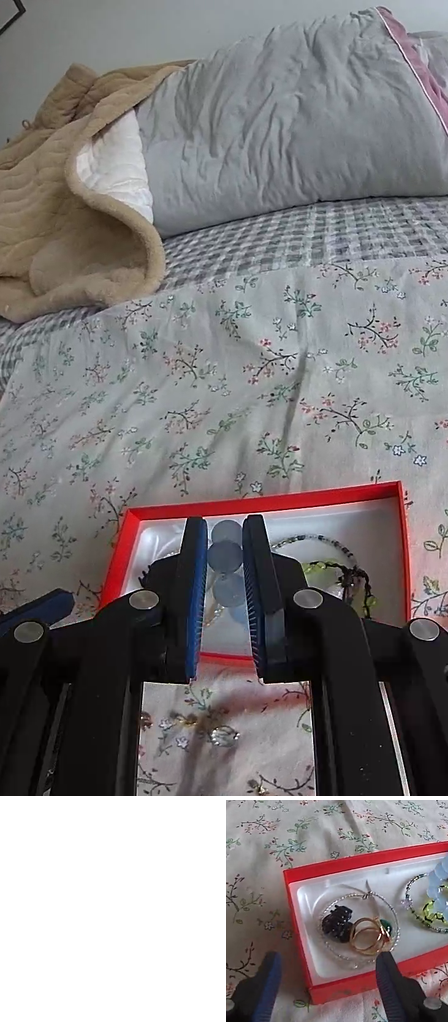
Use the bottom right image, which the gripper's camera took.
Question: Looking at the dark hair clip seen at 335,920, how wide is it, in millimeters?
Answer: It measures about 22mm.

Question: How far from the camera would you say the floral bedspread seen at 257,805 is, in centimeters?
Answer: Estimated at 33.5cm.

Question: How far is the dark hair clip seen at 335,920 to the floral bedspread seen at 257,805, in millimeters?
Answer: ~251mm

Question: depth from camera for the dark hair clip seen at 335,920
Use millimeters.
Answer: Depth: 167mm.

